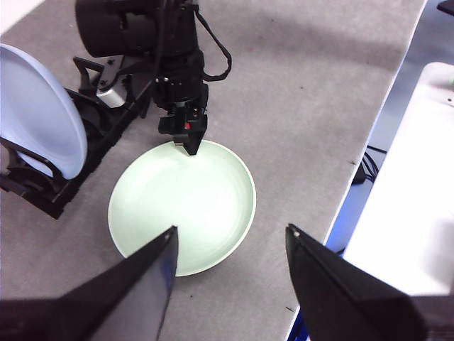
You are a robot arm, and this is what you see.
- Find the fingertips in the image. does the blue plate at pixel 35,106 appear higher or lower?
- higher
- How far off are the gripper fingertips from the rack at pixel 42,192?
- 43.4 centimeters
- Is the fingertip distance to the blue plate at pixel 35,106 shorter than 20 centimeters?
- no
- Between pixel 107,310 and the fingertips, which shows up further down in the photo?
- pixel 107,310
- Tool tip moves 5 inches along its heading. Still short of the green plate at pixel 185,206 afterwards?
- yes
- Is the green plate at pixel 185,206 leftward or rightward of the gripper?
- left
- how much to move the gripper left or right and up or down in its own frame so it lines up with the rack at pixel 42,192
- left by 27.4 centimeters, then down by 12.2 centimeters
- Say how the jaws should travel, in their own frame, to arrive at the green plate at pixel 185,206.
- left by 6.6 centimeters, then down by 13.4 centimeters, then forward by 29.3 centimeters
